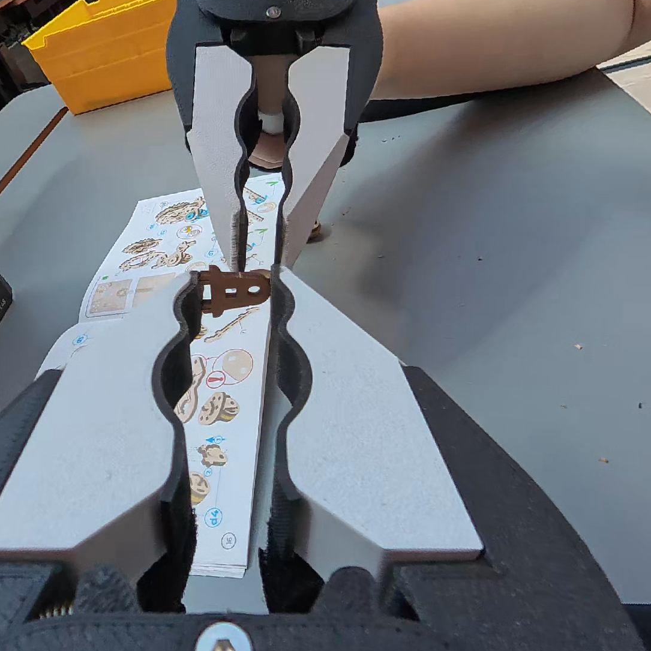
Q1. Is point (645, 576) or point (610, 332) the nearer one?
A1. I'd say point (645, 576).

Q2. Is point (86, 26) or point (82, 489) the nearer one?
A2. I'd say point (82, 489).

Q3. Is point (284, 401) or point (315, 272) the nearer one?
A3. I'd say point (284, 401).

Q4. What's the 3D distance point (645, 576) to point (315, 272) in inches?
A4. Somewhere around 7.9 inches.

